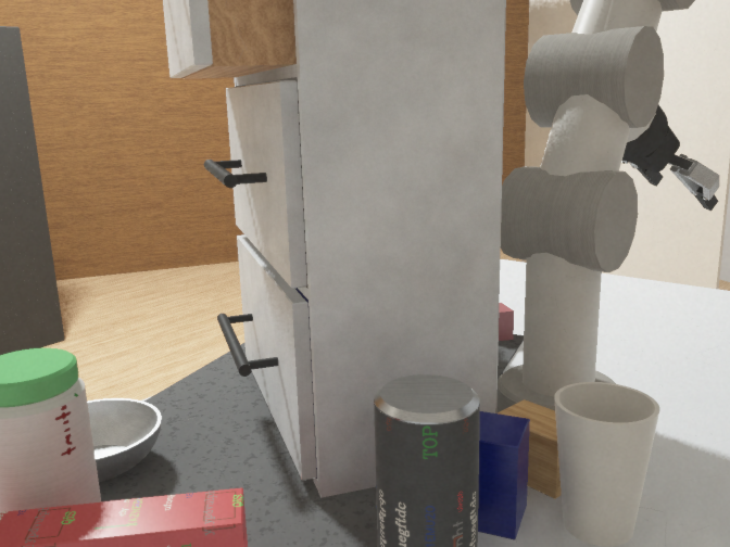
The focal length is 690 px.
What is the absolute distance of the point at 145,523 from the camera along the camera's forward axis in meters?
0.37

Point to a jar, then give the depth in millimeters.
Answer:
(33,431), 401 millimeters

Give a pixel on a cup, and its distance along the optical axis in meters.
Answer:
[603,458], 0.458 meters

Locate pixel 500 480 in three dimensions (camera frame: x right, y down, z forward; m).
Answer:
(0.093, 0.143, 0.482)

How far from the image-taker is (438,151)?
0.50 m

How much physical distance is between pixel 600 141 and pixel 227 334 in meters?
0.38

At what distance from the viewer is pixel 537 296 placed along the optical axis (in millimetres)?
623

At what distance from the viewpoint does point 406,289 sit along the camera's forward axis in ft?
1.71

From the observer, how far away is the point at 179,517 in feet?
1.24

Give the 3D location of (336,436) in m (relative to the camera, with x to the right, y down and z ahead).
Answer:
(-0.022, 0.126, 0.531)

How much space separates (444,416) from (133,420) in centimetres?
34.7

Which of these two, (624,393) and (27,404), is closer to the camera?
(27,404)

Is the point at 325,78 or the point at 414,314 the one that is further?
the point at 414,314

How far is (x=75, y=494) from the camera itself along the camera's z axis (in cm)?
42.6

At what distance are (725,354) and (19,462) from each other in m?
0.75

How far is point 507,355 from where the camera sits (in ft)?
2.69

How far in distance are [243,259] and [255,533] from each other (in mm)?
313

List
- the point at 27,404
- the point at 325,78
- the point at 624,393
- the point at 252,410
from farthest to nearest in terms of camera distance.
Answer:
1. the point at 252,410
2. the point at 624,393
3. the point at 325,78
4. the point at 27,404

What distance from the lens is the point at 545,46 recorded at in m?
0.63
